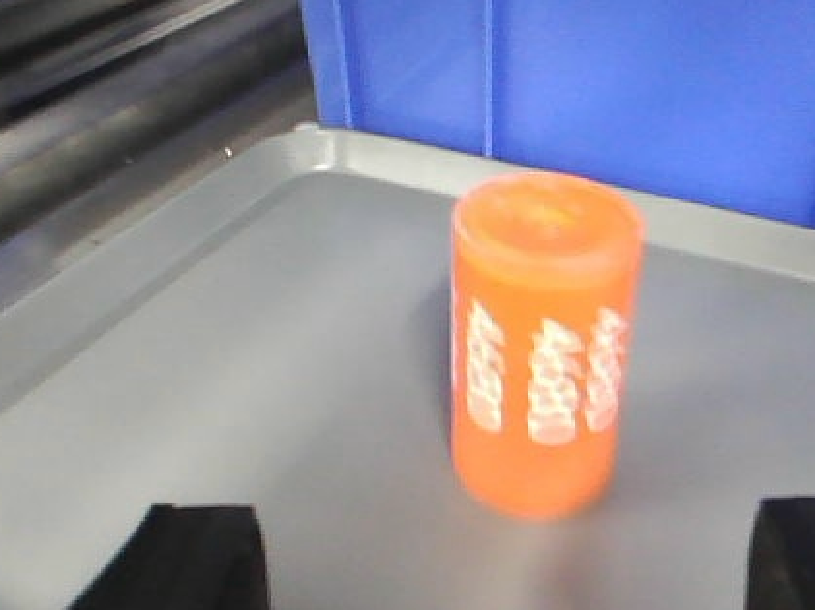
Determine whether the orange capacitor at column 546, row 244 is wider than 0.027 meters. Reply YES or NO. YES.
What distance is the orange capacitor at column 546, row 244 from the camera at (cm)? That's 22.1 centimeters.
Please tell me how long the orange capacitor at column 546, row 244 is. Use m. Roughly 0.092 meters.
